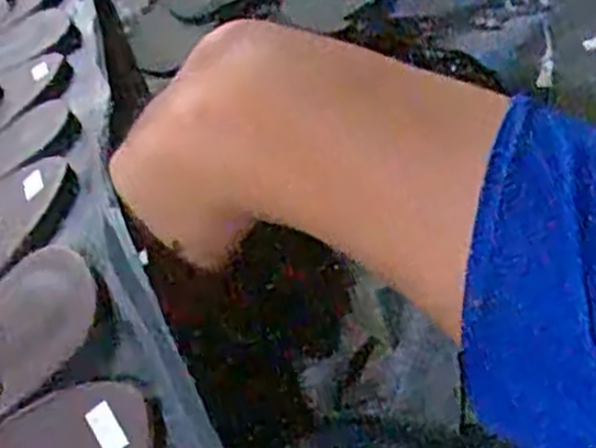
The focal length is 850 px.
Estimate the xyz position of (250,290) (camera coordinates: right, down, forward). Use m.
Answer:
(-0.028, 0.040, 0.522)

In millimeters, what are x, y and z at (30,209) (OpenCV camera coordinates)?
(-154, -9, 505)

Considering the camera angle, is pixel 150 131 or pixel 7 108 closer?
pixel 150 131

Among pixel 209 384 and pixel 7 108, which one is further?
pixel 7 108

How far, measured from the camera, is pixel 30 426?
1.419 feet

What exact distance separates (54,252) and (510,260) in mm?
247

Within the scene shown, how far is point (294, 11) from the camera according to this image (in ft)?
2.555

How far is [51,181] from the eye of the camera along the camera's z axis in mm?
511

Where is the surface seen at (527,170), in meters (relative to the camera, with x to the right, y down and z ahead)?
(0.123, -0.029, 0.449)

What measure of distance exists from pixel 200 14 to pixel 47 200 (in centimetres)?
34.7

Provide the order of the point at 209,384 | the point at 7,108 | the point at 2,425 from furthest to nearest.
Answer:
the point at 7,108 > the point at 209,384 > the point at 2,425

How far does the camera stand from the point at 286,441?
1.779ft

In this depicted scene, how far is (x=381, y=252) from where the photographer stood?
54.5cm

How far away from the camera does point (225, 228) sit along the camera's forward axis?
1.650 feet

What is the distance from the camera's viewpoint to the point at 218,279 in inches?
20.09

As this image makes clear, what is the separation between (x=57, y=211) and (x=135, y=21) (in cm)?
32.6

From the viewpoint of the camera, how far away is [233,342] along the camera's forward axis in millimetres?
527

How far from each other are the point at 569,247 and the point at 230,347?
210mm

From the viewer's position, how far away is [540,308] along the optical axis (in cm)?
47.3

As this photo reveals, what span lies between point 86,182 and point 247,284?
0.367 ft

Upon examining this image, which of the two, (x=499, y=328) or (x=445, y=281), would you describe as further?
(x=445, y=281)

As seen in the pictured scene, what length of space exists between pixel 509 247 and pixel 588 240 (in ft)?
0.156

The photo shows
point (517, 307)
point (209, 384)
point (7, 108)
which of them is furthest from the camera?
point (7, 108)
